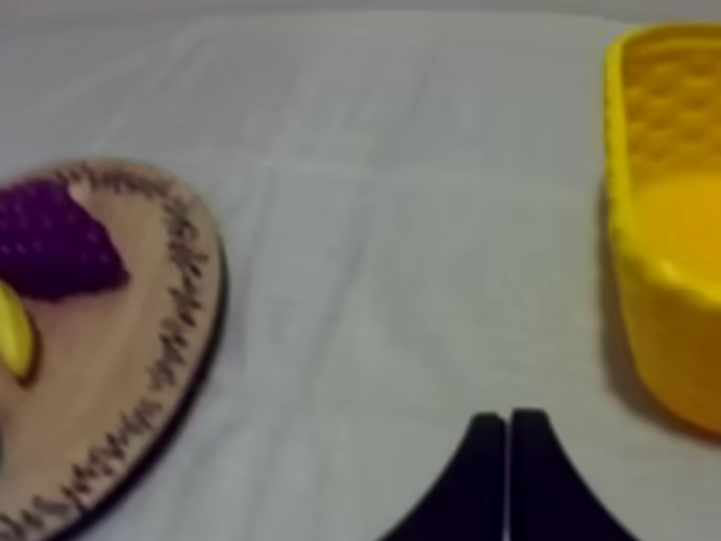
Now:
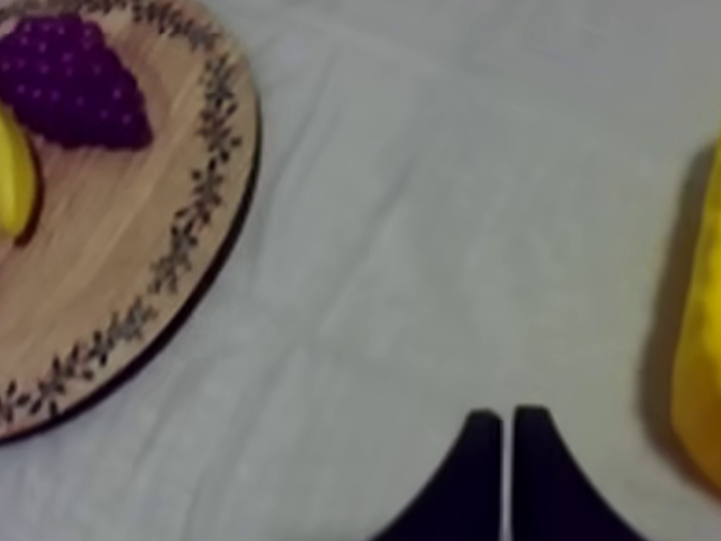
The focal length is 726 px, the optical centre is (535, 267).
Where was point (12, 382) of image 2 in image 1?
[36, 496]
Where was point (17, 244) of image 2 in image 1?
[24, 386]
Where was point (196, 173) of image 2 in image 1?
[173, 290]
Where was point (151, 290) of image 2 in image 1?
[152, 389]
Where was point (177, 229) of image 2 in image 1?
[166, 337]
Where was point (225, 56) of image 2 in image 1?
[179, 198]
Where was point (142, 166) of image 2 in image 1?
[124, 300]
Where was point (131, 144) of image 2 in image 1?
[110, 284]
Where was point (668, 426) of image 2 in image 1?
[642, 392]
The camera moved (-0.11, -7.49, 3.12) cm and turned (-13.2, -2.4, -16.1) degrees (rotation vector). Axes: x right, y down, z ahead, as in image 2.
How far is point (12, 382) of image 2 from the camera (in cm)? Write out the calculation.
In image 1: (36, 496)
Lens distortion: too large to triangulate
Estimated depth: about 25.7 cm
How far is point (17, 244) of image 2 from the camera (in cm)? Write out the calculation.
In image 1: (24, 386)
Lens distortion: too large to triangulate
Estimated depth: about 29.4 cm
